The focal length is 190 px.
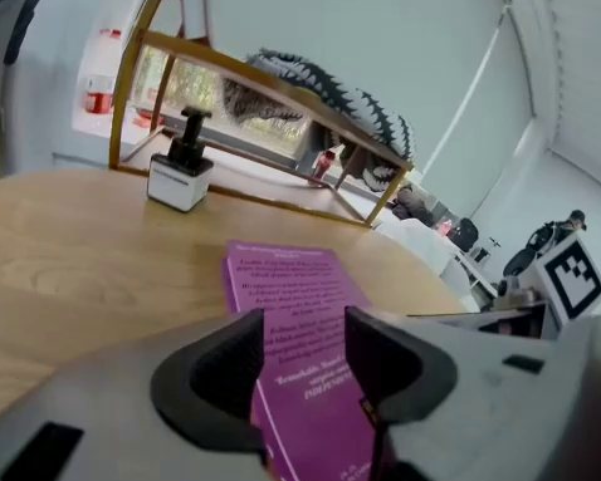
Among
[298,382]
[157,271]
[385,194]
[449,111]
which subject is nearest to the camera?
[298,382]

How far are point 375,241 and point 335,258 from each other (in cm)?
27.6

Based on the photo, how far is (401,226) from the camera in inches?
38.03

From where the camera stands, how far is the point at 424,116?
0.849 m

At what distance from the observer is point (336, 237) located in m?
0.404

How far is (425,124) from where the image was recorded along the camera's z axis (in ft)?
2.917

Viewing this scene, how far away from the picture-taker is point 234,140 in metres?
0.788

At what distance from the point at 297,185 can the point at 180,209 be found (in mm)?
437

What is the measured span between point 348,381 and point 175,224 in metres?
0.250

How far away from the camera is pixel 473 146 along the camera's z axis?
3.724 feet

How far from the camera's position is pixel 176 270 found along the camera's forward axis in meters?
0.172

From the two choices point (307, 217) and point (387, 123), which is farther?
point (307, 217)

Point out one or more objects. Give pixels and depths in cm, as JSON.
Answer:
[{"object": "book", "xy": [298, 305], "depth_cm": 17.7}]

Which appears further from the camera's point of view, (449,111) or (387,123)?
(449,111)

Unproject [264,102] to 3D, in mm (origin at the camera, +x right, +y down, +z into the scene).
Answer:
(-108, -401, 463)

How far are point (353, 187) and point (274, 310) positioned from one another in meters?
1.168

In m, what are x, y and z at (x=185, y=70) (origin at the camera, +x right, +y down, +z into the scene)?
(-0.527, -0.742, 0.574)

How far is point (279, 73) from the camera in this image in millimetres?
265
